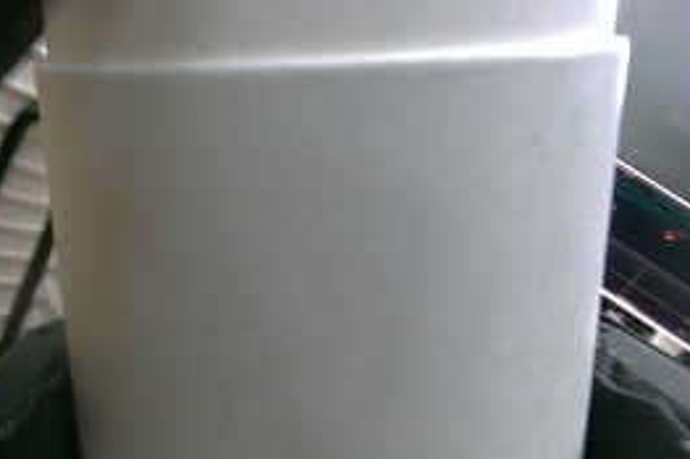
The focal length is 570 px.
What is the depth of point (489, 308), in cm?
5.4
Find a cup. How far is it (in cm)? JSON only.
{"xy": [331, 326], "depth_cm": 5.2}
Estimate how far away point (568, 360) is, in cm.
6.2
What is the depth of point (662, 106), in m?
3.486
